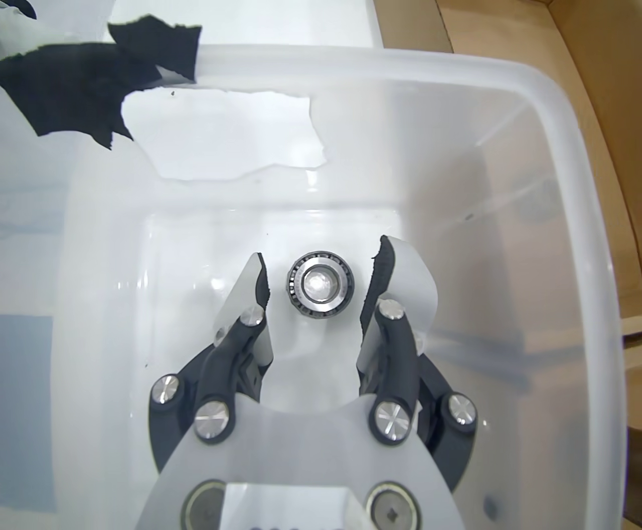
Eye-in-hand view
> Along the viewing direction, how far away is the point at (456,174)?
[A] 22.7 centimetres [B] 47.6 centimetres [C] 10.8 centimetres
[C] 10.8 centimetres
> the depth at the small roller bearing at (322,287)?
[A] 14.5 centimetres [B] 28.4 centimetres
[A] 14.5 centimetres
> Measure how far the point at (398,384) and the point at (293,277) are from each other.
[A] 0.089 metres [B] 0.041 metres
[A] 0.089 metres
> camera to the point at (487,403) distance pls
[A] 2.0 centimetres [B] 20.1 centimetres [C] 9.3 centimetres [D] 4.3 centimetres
[C] 9.3 centimetres
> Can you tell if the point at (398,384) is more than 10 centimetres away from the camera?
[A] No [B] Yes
[A] No
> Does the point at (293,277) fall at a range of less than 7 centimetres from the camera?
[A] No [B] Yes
[A] No
